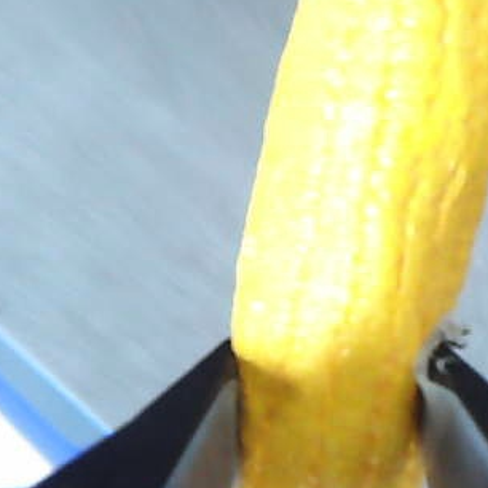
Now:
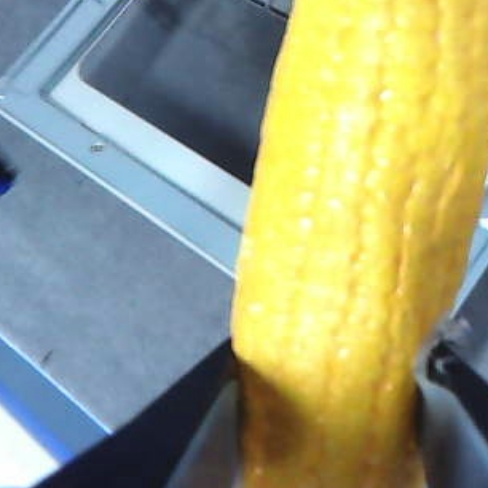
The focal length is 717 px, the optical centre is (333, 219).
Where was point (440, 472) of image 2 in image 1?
on the gripper
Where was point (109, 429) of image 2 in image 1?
[70, 394]
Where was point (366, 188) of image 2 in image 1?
moved
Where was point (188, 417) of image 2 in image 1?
on the gripper
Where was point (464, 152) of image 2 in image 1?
moved
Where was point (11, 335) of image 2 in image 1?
out of view
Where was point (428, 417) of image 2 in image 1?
on the gripper
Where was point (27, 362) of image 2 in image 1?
out of view
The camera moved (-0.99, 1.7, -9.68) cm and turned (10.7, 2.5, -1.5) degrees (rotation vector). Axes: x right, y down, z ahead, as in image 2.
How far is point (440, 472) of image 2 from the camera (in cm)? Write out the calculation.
In image 1: it moves with the camera, so can't triangulate
Depth by eye ≈ 11.0 cm
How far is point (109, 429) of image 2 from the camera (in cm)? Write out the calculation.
In image 1: (70, 394)
Lens distortion: small
With the camera's turn undone = (70, 394) rotated by (-10.7, -2.5, 1.5) degrees = (8, 541)
Shift in y = 541 - 429 = 112 px
Pixels from centre = 541 - 219 = 322 px
Depth = (focal length · move down - pixels from centre · move ahead) / shift = (717 · 1.7 - 322 · (-9.68)) / 112 = (1218.9 - (-3116.96)) / 112 = 4335.86 / 112 = 38.7 cm
